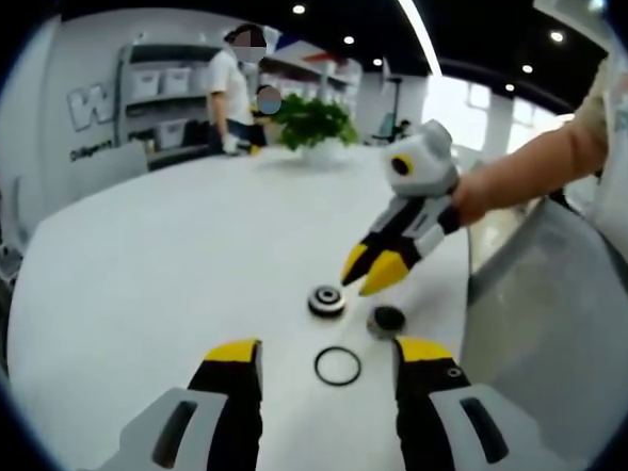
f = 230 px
* **depth of the spot at [295, 76]:** 267.7cm
* **the spot at [416, 266] depth from viewpoint:** 33.5cm
* **the spot at [416, 266] distance from the spot at [295, 76]:** 333.4cm
* **distance from camera to the spot at [452, 341]:** 20.8cm
